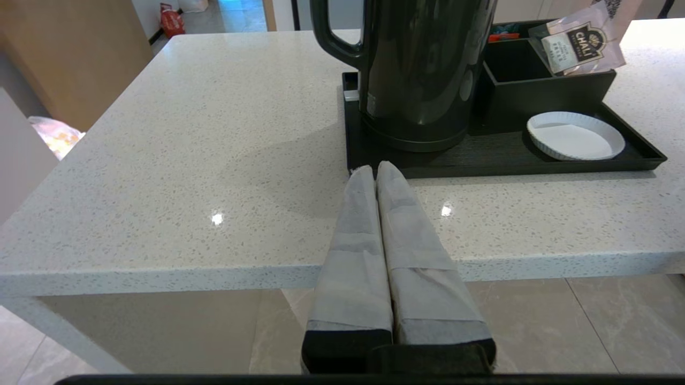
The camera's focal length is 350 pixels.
the tray seen at (637, 160) depth - 15 inches
deeper object, pixel (479, 33) vs pixel (489, 170) - Pixel (489, 170)
farther from viewpoint pixel (49, 81) vs pixel (411, 167) - Pixel (49, 81)
lens-to-pixel (311, 149) distance - 18 inches
est. distance pixel (68, 290) to the tray seen at (637, 160) - 24 inches
estimated 3D distance, pixel (311, 149) to pixel (489, 170) - 8 inches
depth of pixel (68, 290) - 13 inches
